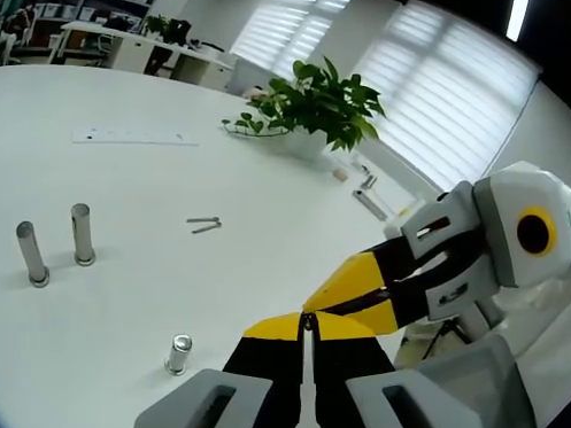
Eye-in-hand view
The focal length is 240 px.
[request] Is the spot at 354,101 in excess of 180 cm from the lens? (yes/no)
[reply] no
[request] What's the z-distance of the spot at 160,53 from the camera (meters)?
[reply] 2.649 m
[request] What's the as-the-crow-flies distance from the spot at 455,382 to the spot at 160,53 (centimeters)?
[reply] 411.2 cm
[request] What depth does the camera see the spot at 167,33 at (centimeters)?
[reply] 230.3 cm
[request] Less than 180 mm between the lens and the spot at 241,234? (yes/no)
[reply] no
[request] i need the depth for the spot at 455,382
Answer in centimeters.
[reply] 18.9 cm
